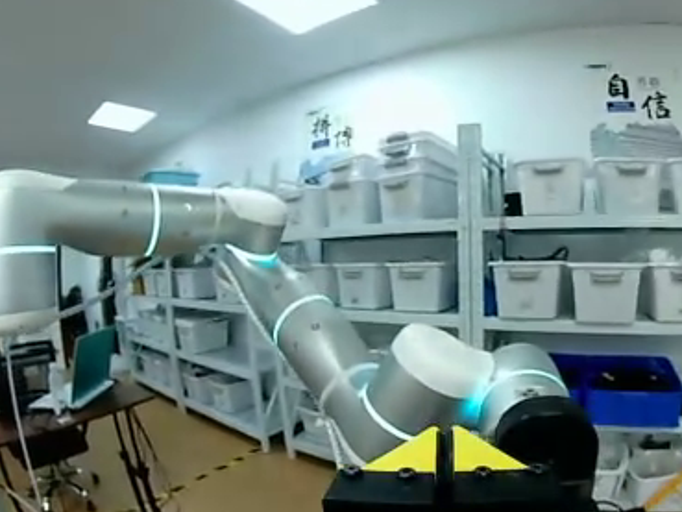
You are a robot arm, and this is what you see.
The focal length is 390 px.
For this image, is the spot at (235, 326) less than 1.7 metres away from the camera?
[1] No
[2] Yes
[1] No
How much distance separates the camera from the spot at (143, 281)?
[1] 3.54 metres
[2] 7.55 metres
[1] 3.54 metres
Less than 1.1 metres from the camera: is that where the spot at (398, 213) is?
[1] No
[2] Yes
[1] No
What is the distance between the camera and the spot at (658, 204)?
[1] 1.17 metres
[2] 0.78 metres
[1] 1.17 metres
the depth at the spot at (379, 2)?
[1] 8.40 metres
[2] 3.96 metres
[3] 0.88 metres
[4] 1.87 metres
[4] 1.87 metres
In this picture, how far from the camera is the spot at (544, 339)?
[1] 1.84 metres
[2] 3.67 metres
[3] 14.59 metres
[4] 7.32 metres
[1] 1.84 metres
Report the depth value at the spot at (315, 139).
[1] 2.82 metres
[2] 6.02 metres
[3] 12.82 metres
[1] 2.82 metres
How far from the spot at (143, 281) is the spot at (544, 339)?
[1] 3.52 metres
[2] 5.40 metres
[1] 3.52 metres
